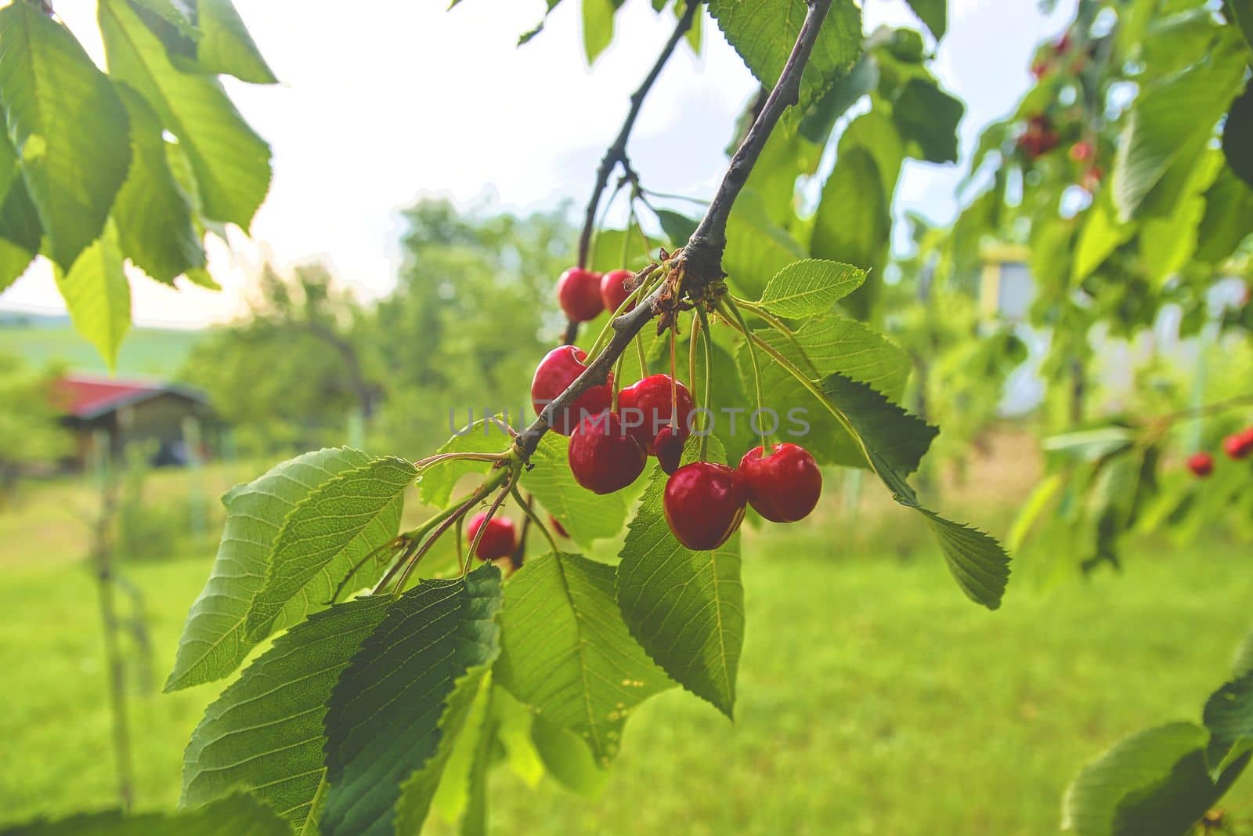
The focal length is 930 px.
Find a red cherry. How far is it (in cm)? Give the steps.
Pixel: (561, 381)
Edges: (544, 355), (586, 414)
Size in pixels = sqrt((586 - 544)^2 + (414 - 355)^2) = 72 px
True size ≈ 2.0 cm
Distance = focal length * true size / size in pixels = 930 * 2.0 / 72 = 25.8 cm
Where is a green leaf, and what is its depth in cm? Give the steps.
Pixel: (683, 599)
Edges: (653, 474), (728, 717)
Size in pixels = sqrt((728 - 653)^2 + (717 - 474)^2) = 254 px
True size ≈ 7.2 cm
Distance = focal length * true size / size in pixels = 930 * 7.2 / 254 = 26.4 cm
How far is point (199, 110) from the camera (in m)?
0.354
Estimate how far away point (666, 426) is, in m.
0.258
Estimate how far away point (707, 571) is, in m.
0.266
